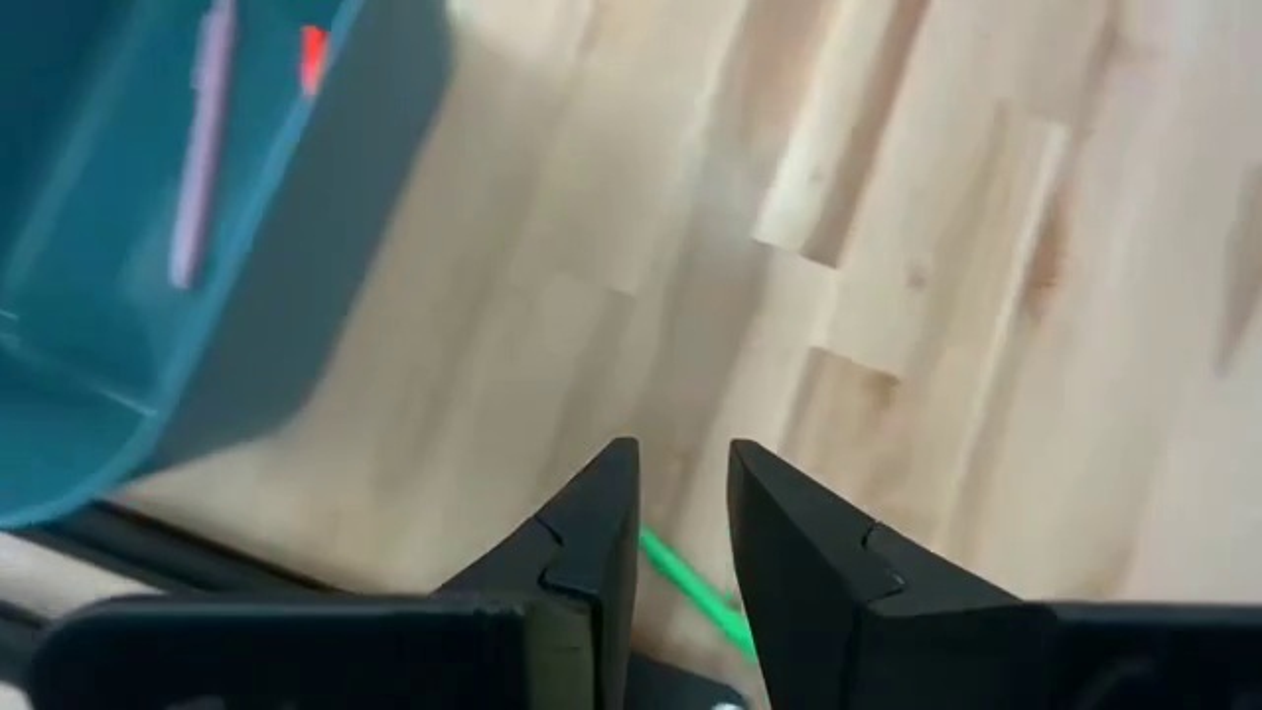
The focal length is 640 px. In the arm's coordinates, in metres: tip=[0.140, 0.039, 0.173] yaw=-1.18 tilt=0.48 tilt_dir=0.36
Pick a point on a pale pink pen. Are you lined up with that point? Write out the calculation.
Pale pink pen: pixel (211, 68)
Going straight down, the gripper lands at: (652, 452)
Offset right in the image ~ -0.216 m
Offset up in the image ~ 0.185 m
Image right, in the arm's axes = (cos(yaw), sin(yaw)) = (cos(-1.18), sin(-1.18)) = (0.381, -0.925)
Image up, in the arm's axes = (-sin(yaw), cos(yaw)) = (0.925, 0.381)
Move = offset right * image right + offset up * image up = -0.216 * (0.381, -0.925) + 0.185 * (0.925, 0.381) = (0.089, 0.270) m
Goal = tip + move = (0.140, 0.039) + (0.089, 0.270) = (0.229, 0.309) m
Distance to move = sqrt(0.089**2 + 0.270**2) = 0.284 m
Lined up (within 0.02 m)? 0.284 >= 0.02, so no
